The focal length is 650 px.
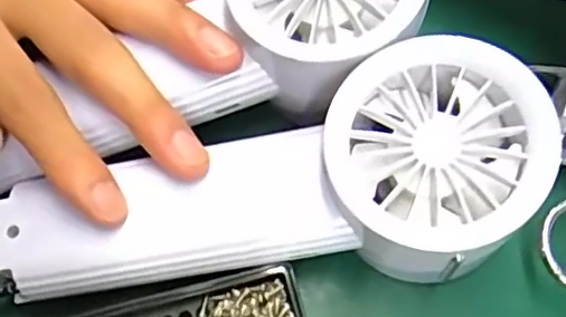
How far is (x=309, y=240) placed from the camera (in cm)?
19.8

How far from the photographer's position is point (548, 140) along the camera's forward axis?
181 millimetres

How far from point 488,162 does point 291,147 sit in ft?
0.200

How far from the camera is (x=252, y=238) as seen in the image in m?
0.200

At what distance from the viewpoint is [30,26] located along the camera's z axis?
0.669 feet

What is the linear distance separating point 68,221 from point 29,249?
0.62 inches

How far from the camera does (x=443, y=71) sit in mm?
197

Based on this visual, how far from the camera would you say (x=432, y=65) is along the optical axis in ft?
0.641

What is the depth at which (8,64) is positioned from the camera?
0.196 meters

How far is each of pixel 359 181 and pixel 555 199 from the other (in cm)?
8.2

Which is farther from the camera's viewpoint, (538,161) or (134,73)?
(134,73)

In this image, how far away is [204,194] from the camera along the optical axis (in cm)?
20.8

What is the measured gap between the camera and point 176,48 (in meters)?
0.210

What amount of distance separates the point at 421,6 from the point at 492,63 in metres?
0.028

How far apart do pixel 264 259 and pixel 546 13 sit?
0.137 metres

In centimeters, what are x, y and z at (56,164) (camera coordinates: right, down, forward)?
(-6.8, 0.2, 19.2)

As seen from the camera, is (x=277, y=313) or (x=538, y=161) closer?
(x=538, y=161)

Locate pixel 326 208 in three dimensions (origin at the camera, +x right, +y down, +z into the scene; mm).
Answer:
(13, 15, 196)

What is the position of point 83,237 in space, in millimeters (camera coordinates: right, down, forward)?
(-64, 25, 202)

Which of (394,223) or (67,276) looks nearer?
(394,223)

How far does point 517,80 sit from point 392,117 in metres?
0.036
